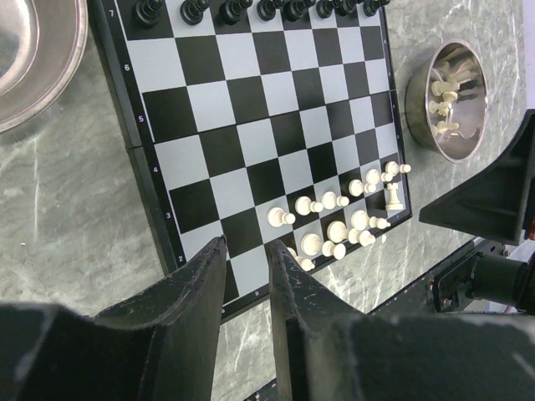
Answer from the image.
**If the end effector travels 80mm straight along where it's pointed, does it stop short of the black-and-white checkered board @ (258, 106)?**
Yes

**How far should you strafe to line up with the white pawn @ (281, 217)? (Unit: mm) Roughly is fine.**
Maybe 21mm to the right.

**Where is the steel bowl @ (453, 66) left-right relative to the gripper fingers, and how far? (Unit: mm) Roughly is fine.**
Should be 236mm to the right.

**what's the forward distance to the white pawn @ (281, 217) from the fingertips along the gripper's pointing direction
(Unit: mm) Roughly is fine.**
93mm in the pointing direction.

